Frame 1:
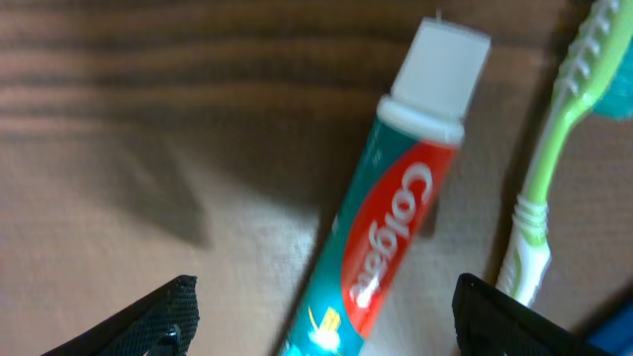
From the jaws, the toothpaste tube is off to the right as seen in the photo.
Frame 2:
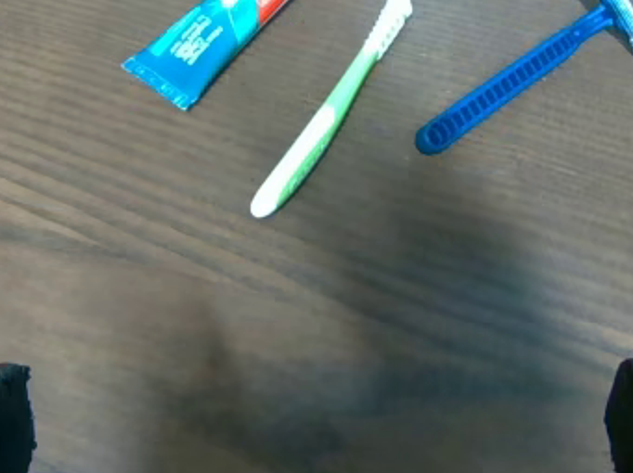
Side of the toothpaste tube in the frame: left.
